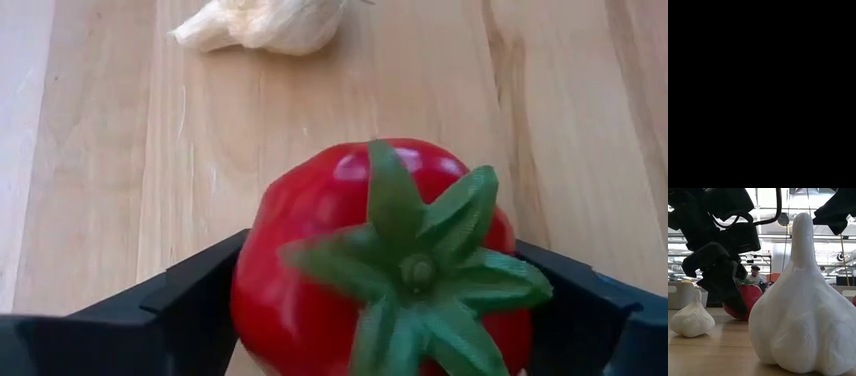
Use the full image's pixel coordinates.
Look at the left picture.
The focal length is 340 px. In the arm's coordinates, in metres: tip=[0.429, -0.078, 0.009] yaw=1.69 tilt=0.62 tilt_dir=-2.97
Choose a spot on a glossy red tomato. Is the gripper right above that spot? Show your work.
Glossy red tomato: pixel (345, 230)
Going straight down, the gripper lands at: (367, 250)
Gap right in the image ≈ -0.006 m
Gap up in the image ≈ 0.000 m
Image right, in the arm's axes = (cos(yaw), sin(yaw)) = (cos(1.69), sin(1.69)) = (-0.119, 0.993)
Image up, in the arm's axes = (-sin(yaw), cos(yaw)) = (-0.993, -0.119)
Move = gap right × image right + gap up × image up = -0.006 × (-0.119, 0.993) + 0.000 × (-0.993, -0.119) = (0.001, -0.006) m
Goal = tip + move = (0.429, -0.078) + (0.001, -0.006) = (0.430, -0.084) m
Distance to move = √(0.001² + (-0.006)²) = 0.006 m
Lined up (within 0.02 m)? 0.006 < 0.02, so yes
